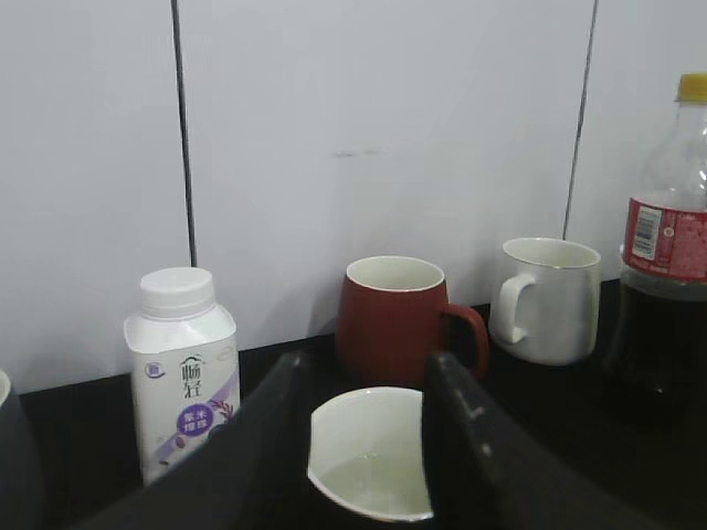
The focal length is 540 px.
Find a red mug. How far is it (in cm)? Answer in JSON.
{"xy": [393, 308], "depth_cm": 39.9}
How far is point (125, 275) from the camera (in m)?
0.41
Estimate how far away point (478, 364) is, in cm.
41.1
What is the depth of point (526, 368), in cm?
46.0
